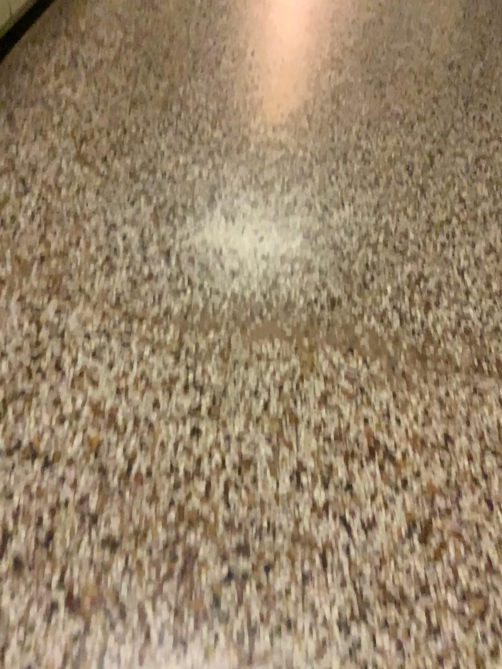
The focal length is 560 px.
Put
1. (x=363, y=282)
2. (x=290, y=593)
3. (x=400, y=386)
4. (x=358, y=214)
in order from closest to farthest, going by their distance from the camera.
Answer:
1. (x=290, y=593)
2. (x=400, y=386)
3. (x=363, y=282)
4. (x=358, y=214)

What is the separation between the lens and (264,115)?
2355 millimetres

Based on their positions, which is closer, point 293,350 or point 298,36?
point 293,350

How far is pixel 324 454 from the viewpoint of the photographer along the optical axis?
1.34m

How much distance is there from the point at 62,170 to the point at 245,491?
1271 mm

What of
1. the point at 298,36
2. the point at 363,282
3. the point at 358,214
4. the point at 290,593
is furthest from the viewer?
the point at 298,36

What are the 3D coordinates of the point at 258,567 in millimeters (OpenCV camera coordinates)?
(18, 492, 1148)

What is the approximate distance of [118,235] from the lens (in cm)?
173

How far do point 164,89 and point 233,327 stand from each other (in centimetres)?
132

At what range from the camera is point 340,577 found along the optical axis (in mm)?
1158

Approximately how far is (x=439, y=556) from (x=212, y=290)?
2.98ft

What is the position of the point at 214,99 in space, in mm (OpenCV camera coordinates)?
(-152, -971, 2377)

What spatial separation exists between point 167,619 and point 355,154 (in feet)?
6.01

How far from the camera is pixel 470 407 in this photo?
150 centimetres

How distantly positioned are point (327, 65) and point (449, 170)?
36.2 inches

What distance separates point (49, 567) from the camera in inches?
42.8

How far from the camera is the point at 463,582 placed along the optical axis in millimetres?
1190

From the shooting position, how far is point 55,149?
1.97 m

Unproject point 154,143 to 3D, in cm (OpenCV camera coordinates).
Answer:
(-36, -68, 208)

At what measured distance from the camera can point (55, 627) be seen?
40.2 inches

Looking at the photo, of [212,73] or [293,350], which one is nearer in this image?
[293,350]

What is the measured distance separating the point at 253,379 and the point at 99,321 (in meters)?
0.44

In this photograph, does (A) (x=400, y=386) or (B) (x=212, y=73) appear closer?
(A) (x=400, y=386)
